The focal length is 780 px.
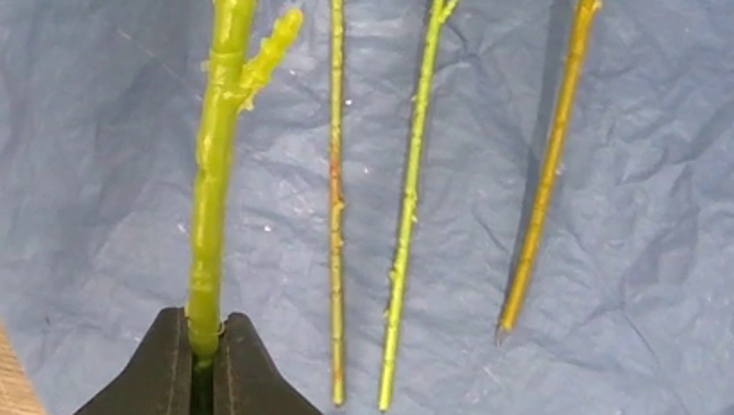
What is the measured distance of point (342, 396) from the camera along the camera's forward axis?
0.360 meters

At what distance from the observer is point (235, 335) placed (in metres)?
0.122

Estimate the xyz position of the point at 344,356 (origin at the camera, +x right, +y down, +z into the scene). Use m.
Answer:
(-0.011, 0.069, 0.362)

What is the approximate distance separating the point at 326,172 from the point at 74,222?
0.129m

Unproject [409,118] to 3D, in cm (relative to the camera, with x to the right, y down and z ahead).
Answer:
(1.7, -4.0, 36.4)

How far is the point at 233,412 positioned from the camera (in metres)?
0.090

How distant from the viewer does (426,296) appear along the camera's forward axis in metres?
0.361

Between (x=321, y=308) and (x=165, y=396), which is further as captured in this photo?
(x=321, y=308)

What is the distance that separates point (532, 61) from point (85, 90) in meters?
0.211

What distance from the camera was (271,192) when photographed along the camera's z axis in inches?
14.41

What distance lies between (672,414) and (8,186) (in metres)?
0.326

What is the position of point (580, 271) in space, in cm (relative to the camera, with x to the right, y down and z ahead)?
(9.0, 2.8, 35.8)

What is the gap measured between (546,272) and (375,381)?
90mm

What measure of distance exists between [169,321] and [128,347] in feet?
0.844

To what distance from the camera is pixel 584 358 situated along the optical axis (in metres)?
0.357

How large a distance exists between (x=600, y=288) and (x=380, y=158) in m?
0.110

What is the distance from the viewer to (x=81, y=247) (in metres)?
0.369

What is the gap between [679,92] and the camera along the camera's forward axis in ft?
1.173

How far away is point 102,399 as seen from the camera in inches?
3.61
